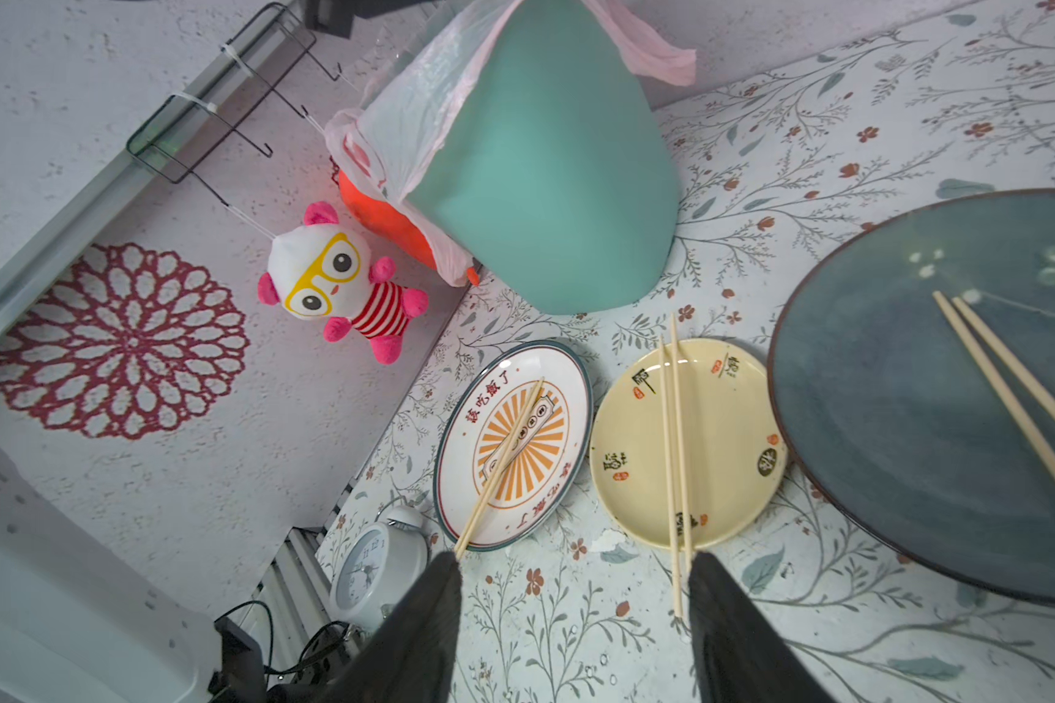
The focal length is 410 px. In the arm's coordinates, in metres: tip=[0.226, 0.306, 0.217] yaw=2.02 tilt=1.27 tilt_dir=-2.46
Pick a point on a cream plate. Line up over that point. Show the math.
Cream plate: at (721, 441)
Where the gripper would land: (803, 668)
Offset right in the picture: about -0.012 m
Offset up in the picture: about 0.125 m
Picture right, in the arm's axes = (cos(yaw), sin(yaw)) = (cos(2.02), sin(2.02)) = (-0.434, 0.901)
Picture up, in the arm's axes = (-sin(yaw), cos(yaw)) = (-0.901, -0.434)
Move = offset right * picture right + offset up * picture up = -0.012 * (-0.434, 0.901) + 0.125 * (-0.901, -0.434) = (-0.107, -0.065) m
Target = tip + move = (0.226, 0.306) + (-0.107, -0.065) = (0.119, 0.241) m
Distance to move = sqrt((-0.107)^2 + (-0.065)^2) = 0.125 m
Already lined up (within 0.02 m)? 0.125 >= 0.02, so no
